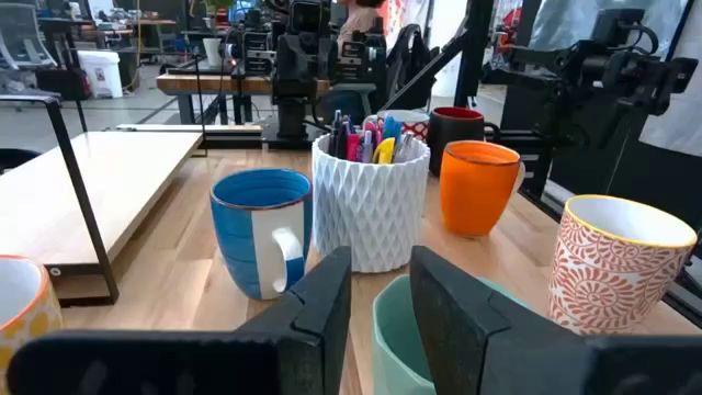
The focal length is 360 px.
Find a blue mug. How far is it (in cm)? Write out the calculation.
Position in the image: (261, 196)
Endpoints: (261, 169), (261, 298)
Apparent span = 298 − 169 = 129 px
True span ≈ 12.1 cm
Depth = focal length × true span / apparent span = 360 × 12.1 / 129 = 33.8 cm
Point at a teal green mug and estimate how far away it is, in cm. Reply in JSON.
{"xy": [400, 367], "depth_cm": 15.4}
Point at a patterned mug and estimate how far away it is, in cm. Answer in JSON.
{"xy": [625, 245], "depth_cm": 24.9}
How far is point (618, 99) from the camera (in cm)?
63.6
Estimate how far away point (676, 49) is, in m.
1.998
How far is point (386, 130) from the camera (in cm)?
32.9
